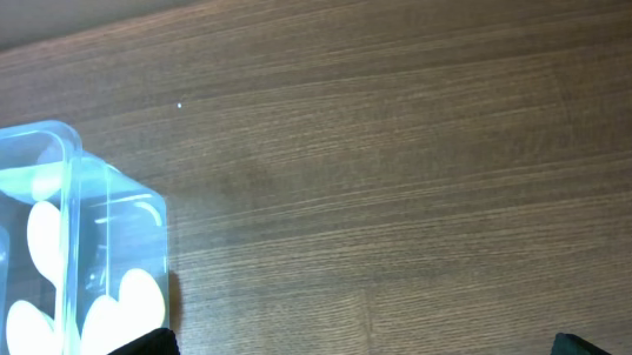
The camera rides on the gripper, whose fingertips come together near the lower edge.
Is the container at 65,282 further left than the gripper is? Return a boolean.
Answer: true
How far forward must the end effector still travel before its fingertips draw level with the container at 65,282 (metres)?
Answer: 0.084m
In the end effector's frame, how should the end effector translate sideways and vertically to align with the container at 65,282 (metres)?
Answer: left by 0.150m, down by 0.041m
